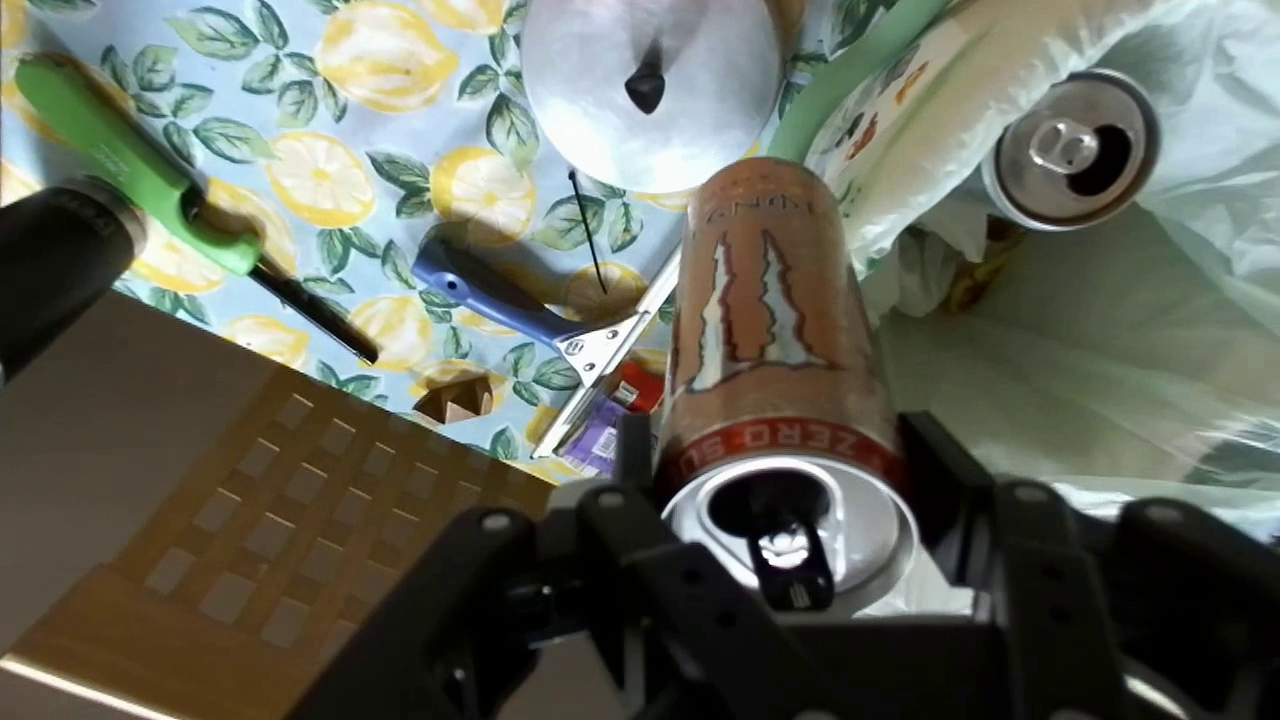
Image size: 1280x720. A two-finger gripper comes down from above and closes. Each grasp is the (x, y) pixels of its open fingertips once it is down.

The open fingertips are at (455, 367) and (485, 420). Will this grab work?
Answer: Yes

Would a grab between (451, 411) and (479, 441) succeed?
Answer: No

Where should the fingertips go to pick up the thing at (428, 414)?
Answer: [[430, 372], [482, 423]]

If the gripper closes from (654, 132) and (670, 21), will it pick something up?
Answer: Yes

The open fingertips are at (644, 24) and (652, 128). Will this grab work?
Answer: Yes

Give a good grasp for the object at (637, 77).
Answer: [[610, 69], [681, 86]]

